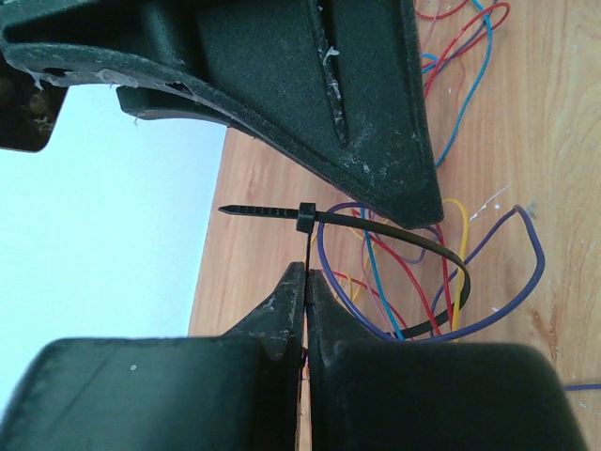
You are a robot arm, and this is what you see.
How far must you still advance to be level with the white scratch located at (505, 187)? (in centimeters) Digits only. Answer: 6
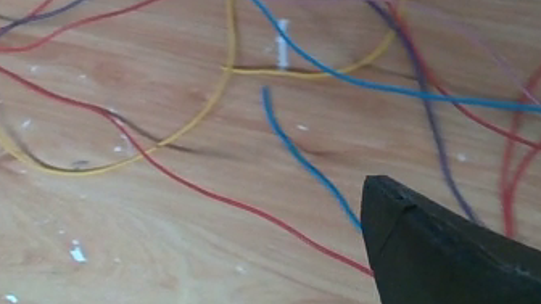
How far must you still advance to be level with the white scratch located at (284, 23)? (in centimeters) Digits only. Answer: 14
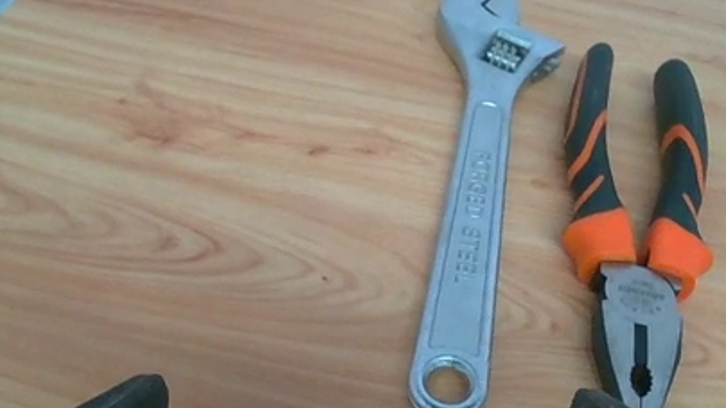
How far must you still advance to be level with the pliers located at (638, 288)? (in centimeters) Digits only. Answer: 9
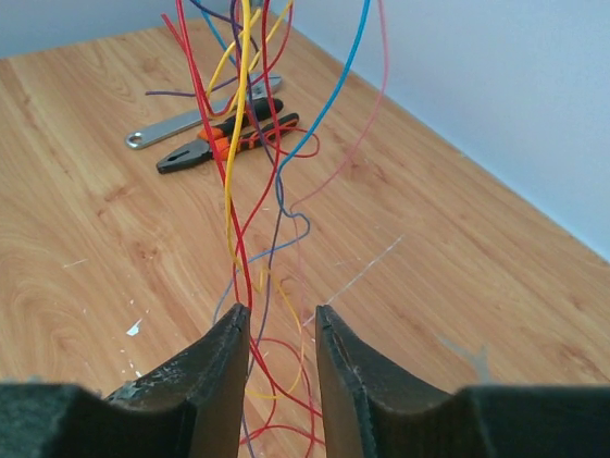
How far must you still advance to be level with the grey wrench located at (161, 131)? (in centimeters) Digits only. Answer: 37
